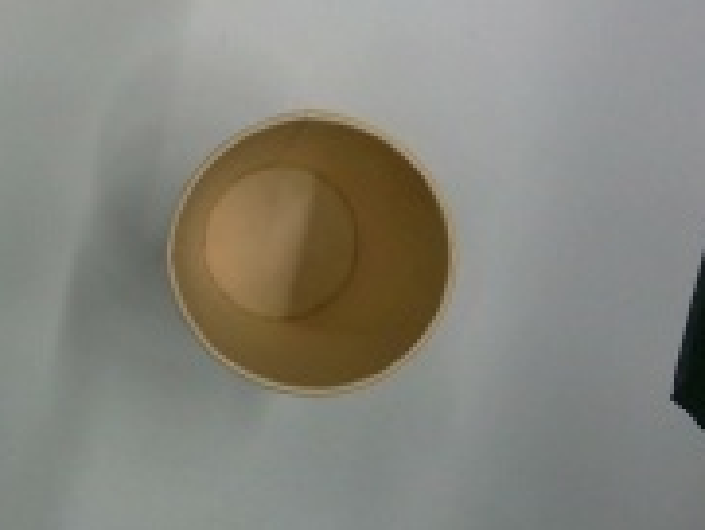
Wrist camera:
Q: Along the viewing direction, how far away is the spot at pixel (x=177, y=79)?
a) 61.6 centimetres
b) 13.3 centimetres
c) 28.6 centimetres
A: c
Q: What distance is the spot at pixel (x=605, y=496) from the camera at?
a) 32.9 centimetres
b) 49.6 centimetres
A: a
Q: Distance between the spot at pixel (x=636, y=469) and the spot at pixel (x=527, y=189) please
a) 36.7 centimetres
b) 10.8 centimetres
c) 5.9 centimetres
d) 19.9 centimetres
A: b
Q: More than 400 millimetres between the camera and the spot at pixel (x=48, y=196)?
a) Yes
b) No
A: b
